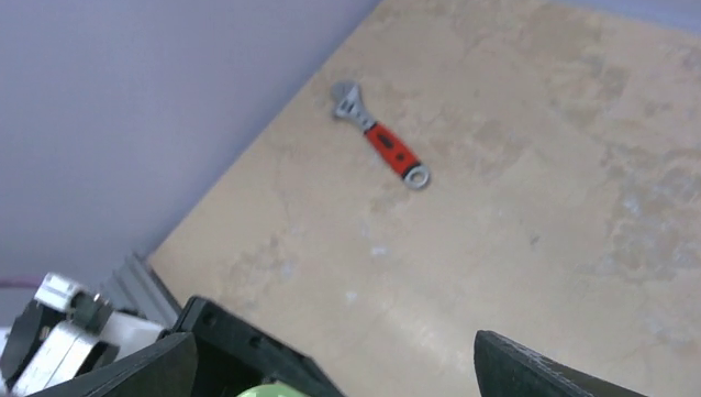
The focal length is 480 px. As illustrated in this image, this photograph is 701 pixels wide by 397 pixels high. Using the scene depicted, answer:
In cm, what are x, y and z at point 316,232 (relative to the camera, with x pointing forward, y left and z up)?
(67.8, 4.8, -4.9)

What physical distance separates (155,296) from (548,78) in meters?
0.658

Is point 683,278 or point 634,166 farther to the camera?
point 634,166

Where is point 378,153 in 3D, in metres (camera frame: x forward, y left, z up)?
(0.700, -0.040, 0.065)

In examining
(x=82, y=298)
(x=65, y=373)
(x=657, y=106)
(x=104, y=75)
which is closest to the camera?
(x=65, y=373)

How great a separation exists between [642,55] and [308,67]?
0.506 metres

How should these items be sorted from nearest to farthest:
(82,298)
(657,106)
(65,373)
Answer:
(65,373) → (82,298) → (657,106)

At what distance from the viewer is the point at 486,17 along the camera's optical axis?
0.748 metres

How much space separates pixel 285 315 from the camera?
2.084 feet

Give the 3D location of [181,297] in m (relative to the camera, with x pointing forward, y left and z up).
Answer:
(0.717, 0.258, -0.151)

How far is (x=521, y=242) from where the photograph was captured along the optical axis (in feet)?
1.840

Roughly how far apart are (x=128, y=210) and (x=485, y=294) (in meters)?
0.557

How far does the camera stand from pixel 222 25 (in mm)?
711

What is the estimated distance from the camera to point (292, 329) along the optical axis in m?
0.620

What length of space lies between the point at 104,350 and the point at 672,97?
2.100ft

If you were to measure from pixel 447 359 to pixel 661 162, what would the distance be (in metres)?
0.327

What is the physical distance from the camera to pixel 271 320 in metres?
0.640

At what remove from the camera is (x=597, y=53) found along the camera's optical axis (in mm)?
641

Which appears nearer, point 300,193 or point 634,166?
point 634,166

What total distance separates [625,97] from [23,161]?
2.544 ft

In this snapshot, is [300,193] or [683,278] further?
[300,193]

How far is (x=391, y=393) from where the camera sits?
21.05 inches

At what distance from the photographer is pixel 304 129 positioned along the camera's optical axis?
0.785 metres
